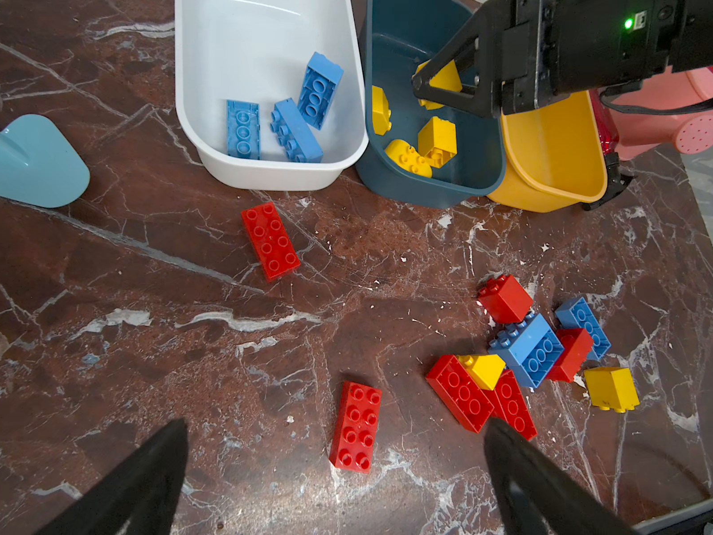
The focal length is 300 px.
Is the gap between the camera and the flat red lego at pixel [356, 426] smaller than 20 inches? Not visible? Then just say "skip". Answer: Yes.
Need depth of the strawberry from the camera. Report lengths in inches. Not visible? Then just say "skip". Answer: skip
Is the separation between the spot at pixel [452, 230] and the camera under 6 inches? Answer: No.
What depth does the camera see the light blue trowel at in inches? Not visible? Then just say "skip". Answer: 8.9
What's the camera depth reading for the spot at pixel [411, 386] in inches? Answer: 12.1
